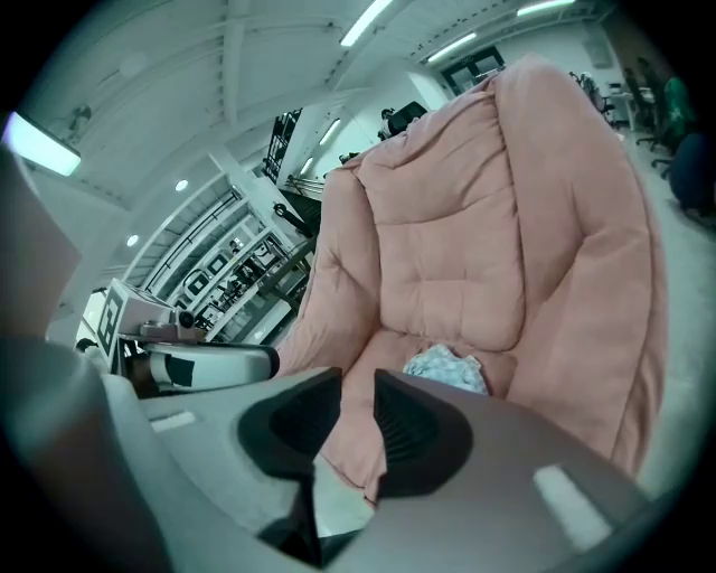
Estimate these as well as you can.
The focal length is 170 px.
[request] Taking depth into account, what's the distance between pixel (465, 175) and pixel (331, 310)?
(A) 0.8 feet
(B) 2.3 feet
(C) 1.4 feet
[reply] C
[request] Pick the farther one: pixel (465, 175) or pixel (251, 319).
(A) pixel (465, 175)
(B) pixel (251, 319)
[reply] B
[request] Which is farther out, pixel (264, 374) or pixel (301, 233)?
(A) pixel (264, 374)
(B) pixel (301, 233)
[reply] B
